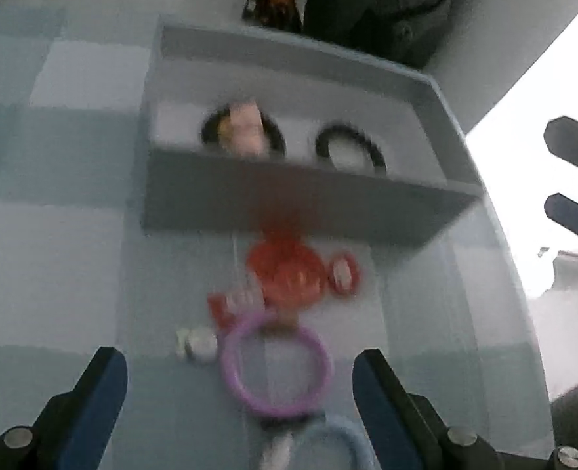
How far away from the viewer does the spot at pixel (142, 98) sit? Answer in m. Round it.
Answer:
0.24 metres
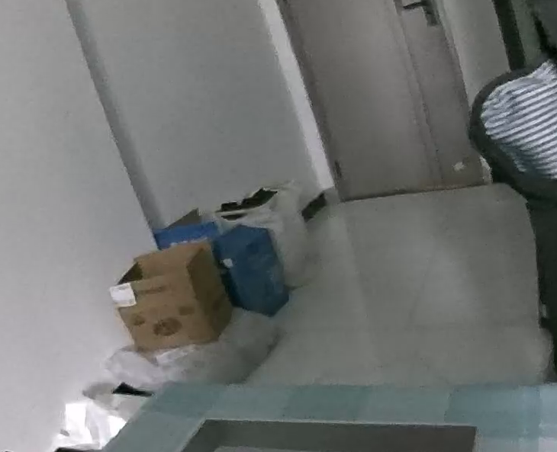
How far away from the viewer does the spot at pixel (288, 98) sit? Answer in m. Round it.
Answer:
2.55 metres
